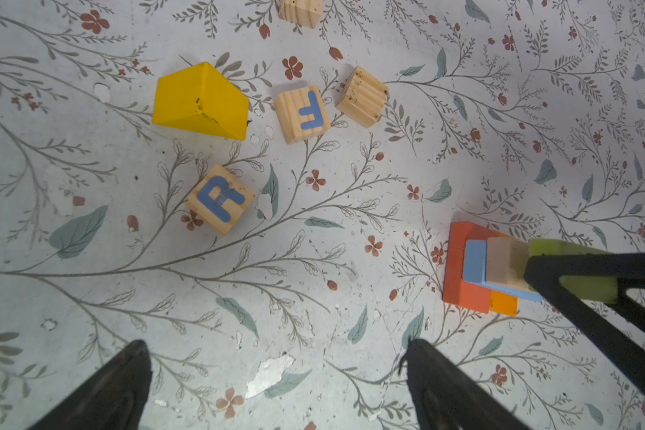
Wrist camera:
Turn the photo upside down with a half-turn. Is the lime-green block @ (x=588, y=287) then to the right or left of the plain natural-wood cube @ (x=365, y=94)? Left.
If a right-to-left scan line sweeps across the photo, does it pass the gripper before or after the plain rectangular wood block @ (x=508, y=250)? After.
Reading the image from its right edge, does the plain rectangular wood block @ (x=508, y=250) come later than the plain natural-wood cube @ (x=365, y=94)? No.
